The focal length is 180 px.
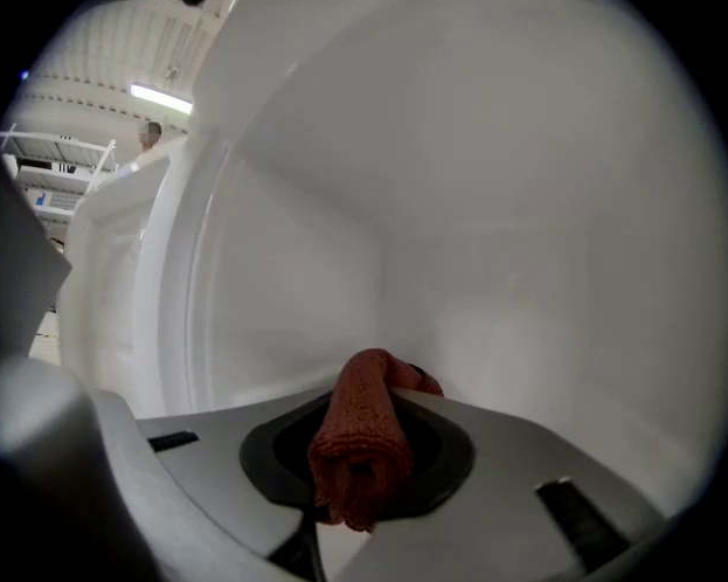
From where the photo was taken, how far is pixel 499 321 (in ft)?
0.434

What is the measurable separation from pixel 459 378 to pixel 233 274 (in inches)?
7.70

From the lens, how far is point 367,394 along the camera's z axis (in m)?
0.071

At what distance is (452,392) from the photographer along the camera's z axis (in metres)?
0.144

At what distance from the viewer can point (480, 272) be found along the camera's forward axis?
145 millimetres

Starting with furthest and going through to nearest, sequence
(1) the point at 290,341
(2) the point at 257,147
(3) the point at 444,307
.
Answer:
(3) the point at 444,307 → (1) the point at 290,341 → (2) the point at 257,147

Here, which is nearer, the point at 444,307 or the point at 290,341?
the point at 290,341

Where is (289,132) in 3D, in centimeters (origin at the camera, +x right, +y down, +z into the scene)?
(-4.0, -8.5, 7.1)

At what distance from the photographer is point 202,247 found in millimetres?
73

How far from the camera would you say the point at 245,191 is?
8.7 cm

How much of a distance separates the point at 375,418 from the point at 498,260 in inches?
6.31

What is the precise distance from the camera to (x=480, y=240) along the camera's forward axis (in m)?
0.144

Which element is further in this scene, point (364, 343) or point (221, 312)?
point (364, 343)

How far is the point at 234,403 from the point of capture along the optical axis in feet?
0.271

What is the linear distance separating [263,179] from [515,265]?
0.684ft

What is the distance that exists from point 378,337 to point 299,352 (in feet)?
0.298

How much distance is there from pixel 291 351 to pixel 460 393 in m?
0.154

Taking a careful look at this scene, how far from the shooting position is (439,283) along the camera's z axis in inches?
6.49

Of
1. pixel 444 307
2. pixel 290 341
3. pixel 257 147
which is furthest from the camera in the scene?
pixel 444 307

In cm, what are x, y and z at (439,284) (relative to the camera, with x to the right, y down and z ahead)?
(7.4, -0.6, 16.5)

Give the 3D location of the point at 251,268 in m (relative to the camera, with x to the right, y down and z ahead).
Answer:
(-0.068, -0.014, 0.096)
